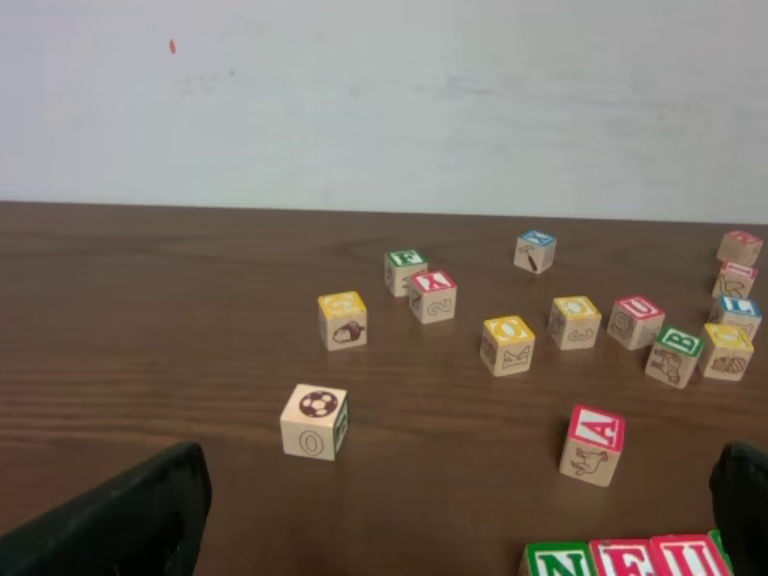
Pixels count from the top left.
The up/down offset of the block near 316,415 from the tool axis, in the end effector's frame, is 4.6 in down.
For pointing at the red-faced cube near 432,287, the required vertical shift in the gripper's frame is down.
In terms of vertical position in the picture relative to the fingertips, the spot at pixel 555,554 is further down.
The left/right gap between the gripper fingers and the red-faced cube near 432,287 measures 0.8 in left.
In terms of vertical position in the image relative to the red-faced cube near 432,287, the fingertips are further down.
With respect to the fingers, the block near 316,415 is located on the left.
